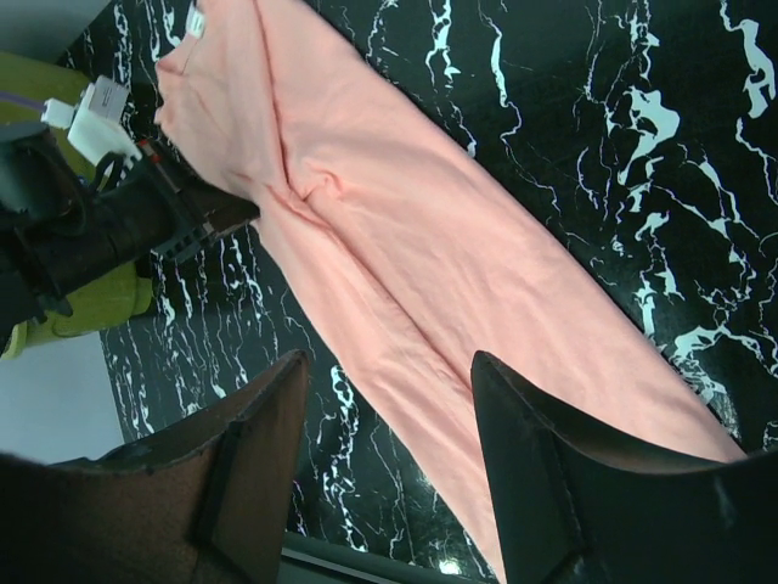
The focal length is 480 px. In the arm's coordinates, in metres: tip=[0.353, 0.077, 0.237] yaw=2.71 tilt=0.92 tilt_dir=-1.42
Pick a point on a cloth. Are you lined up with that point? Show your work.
Cloth: at (415, 264)
Spot straight below the gripper: (580, 287)
Error right in the picture ≈ -0.136 m
Error up in the picture ≈ 0.010 m
Picture right, in the arm's axes = (cos(yaw), sin(yaw)) = (cos(2.71), sin(2.71)) = (-0.908, 0.418)
Picture up, in the arm's axes = (-sin(yaw), cos(yaw)) = (-0.418, -0.908)
Move = error right × picture right + error up × picture up = -0.136 × (-0.908, 0.418) + 0.010 × (-0.418, -0.908) = (0.119, -0.066) m
Target = tip + move = (0.353, 0.077) + (0.119, -0.066) = (0.472, 0.011) m
Length of the move = √(0.119² + (-0.066)²) = 0.136 m
Lined up (within 0.02 m)? 0.136 ≥ 0.02, so no
